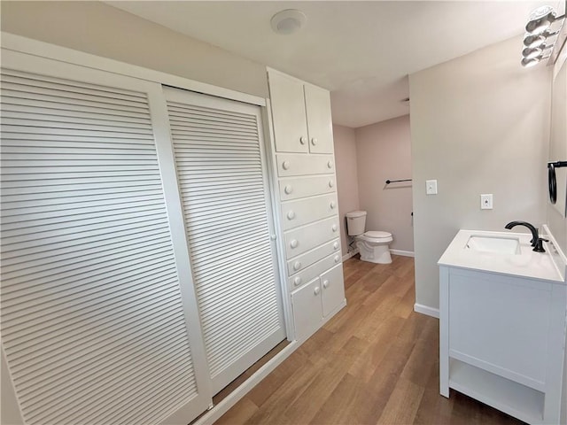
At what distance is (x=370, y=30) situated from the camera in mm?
1330

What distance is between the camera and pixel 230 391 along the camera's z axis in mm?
1497

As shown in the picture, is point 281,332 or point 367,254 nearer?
point 281,332

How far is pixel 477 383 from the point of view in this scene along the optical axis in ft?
4.27

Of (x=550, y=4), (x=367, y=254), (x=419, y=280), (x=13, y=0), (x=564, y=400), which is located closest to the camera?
(x=13, y=0)

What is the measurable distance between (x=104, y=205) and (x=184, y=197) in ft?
1.22

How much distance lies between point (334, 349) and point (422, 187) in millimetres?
1582

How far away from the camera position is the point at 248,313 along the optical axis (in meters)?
1.62

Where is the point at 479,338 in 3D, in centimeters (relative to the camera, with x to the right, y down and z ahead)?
(106, 68, 122)

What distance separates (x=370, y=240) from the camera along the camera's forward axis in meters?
3.40

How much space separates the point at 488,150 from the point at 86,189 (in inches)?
99.0

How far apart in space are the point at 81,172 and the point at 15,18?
55 cm

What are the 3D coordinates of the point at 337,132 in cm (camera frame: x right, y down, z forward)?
(83, -124, 352)

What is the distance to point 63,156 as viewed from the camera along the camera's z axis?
909mm

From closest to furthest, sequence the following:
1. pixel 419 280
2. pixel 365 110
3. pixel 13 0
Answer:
1. pixel 13 0
2. pixel 419 280
3. pixel 365 110

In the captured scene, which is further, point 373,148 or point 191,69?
point 373,148

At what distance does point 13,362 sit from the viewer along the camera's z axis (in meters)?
0.81

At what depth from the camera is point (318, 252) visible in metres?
2.05

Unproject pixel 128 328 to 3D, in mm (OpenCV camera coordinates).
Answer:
(-736, 548, 1078)

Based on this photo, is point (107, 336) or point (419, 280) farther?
point (419, 280)

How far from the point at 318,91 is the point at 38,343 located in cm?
234

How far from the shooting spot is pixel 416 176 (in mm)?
2055

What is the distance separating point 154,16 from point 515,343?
7.83ft
